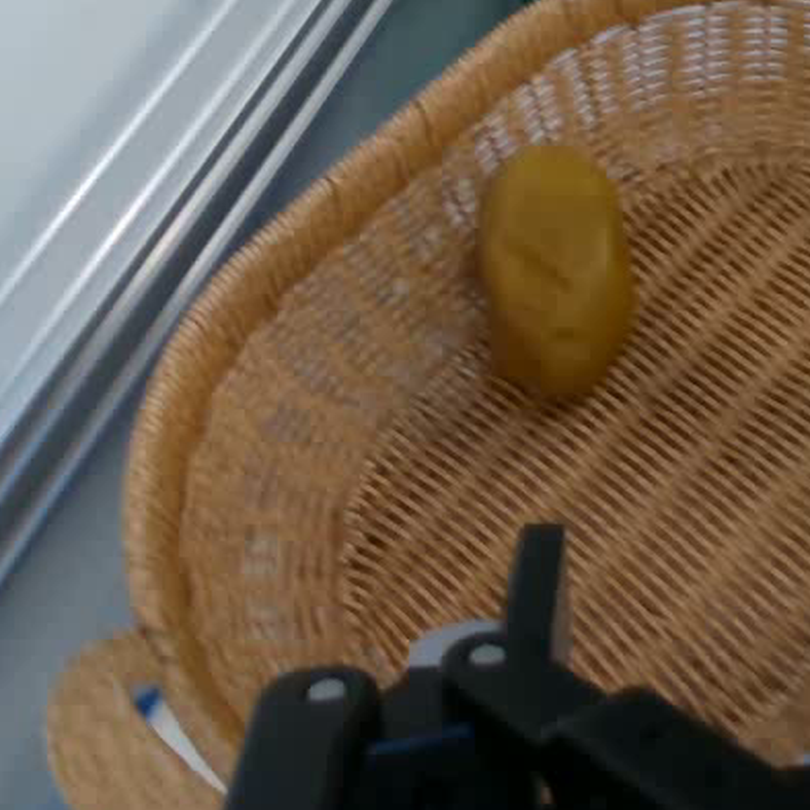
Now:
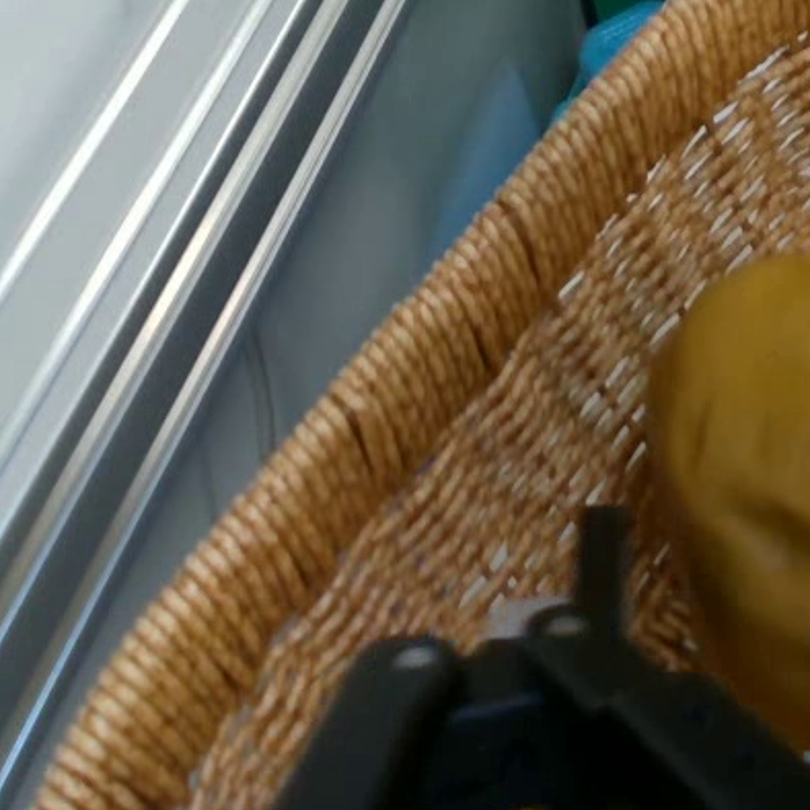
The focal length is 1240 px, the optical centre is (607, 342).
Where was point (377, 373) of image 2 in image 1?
[348, 170]
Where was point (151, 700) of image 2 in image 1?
[233, 292]
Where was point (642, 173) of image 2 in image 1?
[490, 101]
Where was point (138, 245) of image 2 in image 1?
[202, 137]
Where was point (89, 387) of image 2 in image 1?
[166, 215]
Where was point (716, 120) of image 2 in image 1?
[534, 82]
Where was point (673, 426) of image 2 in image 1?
[484, 213]
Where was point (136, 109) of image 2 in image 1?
[206, 55]
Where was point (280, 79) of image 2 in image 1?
[300, 46]
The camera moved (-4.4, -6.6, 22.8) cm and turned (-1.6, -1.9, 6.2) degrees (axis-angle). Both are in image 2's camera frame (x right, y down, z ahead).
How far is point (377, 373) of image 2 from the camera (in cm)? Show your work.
Match in image 1: (348, 170)
Lens distortion: small
With the camera's turn undone = (348, 170) rotated by (1.6, 1.9, -6.2) degrees = (371, 163)
Parallax in y = 163 − 373 = -210 px
Pixels from centre = 163 − 342 = -179 px
Depth = (focal length × move down − pixels from centre × move ahead) ÷ parallax = (1240 × (-6.6) − (-179) × 22.8) ÷ (-210) = (-8184 − (-4081.2)) ÷ (-210) = -4102.8 ÷ (-210) = 19.5 cm
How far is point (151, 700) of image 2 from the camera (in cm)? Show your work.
Match in image 1: (233, 292)
Lens distortion: small
With the camera's turn undone = (233, 292) rotated by (1.6, 1.9, -6.2) degrees = (272, 296)
Parallax in y = 296 − 700 = -404 px
Pixels from centre = 296 − 342 = -46 px
Depth = (focal length × move down − pixels from centre × move ahead) ÷ parallax = (1240 × (-6.6) − (-46) × 22.8) ÷ (-404) = (-8184 − (-1048.8)) ÷ (-404) = -7135.2 ÷ (-404) = 17.7 cm
